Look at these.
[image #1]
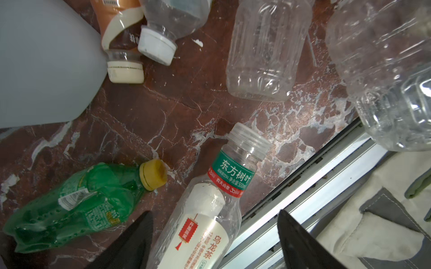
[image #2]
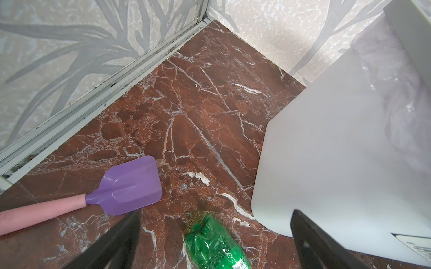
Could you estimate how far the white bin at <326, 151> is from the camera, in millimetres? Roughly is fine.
about 184 millimeters
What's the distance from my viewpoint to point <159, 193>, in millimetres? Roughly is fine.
about 237 millimeters
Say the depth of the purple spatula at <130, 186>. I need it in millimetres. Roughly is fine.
about 241 millimeters
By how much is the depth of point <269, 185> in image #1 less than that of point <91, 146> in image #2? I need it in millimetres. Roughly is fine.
67 millimeters
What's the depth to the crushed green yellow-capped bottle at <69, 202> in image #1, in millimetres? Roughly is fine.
about 148 millimeters
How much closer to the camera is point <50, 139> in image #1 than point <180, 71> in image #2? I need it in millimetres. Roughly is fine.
193 millimeters
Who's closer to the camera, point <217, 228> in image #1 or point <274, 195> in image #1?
point <217, 228> in image #1
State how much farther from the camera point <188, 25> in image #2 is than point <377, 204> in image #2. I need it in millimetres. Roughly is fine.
about 410 millimeters
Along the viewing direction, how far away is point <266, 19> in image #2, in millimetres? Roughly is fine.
about 491 millimeters
